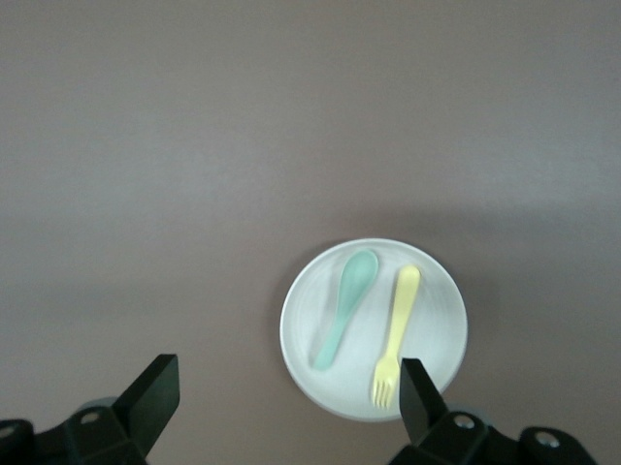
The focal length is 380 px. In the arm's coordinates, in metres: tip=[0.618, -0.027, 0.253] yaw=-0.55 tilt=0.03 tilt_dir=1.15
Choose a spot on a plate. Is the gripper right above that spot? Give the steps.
Plate: at (437, 331)
Where the gripper would land: (305, 280)
Offset right in the image ≈ 0.145 m
Offset up in the image ≈ -0.061 m
Image right, in the arm's axes = (cos(yaw), sin(yaw)) = (cos(-0.55), sin(-0.55)) = (0.853, -0.523)
Image up, in the arm's axes = (-sin(yaw), cos(yaw)) = (0.523, 0.853)
Move = offset right * image right + offset up * image up = 0.145 * (0.853, -0.523) + (-0.061) * (0.523, 0.853) = (0.092, -0.128) m
New position = tip + move = (0.618, -0.027) + (0.092, -0.128) = (0.710, -0.155) m
Length of the move = sqrt(0.092^2 + (-0.128)^2) = 0.158 m
Lined up (within 0.02 m)? 0.158 >= 0.02, so no
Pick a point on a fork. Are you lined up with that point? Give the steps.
Fork: at (408, 280)
Where the gripper would land: (305, 280)
Offset right in the image ≈ 0.112 m
Offset up in the image ≈ -0.001 m
Image right, in the arm's axes = (cos(yaw), sin(yaw)) = (cos(-0.55), sin(-0.55)) = (0.853, -0.523)
Image up, in the arm's axes = (-sin(yaw), cos(yaw)) = (0.523, 0.853)
Move = offset right * image right + offset up * image up = 0.112 * (0.853, -0.523) + (-0.001) * (0.523, 0.853) = (0.095, -0.059) m
New position = tip + move = (0.618, -0.027) + (0.095, -0.059) = (0.713, -0.086) m
Length of the move = sqrt(0.095^2 + (-0.059)^2) = 0.112 m
Lined up (within 0.02 m)? 0.112 >= 0.02, so no
